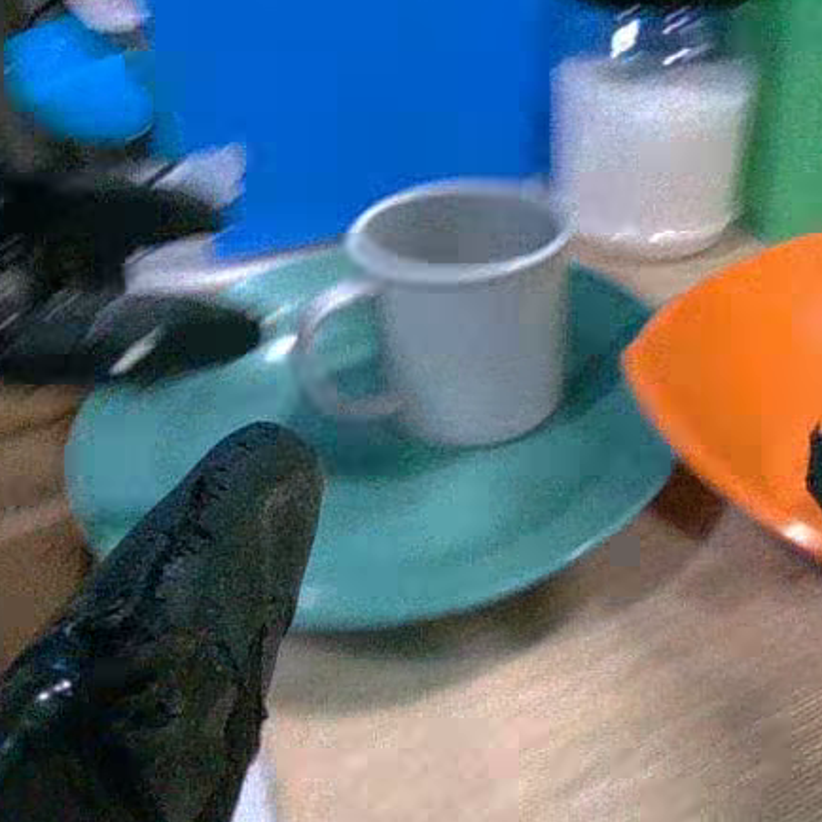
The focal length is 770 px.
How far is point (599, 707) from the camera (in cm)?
22.3
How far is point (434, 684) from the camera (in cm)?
23.0
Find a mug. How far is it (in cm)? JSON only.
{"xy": [474, 341], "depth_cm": 27.1}
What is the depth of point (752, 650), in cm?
23.5
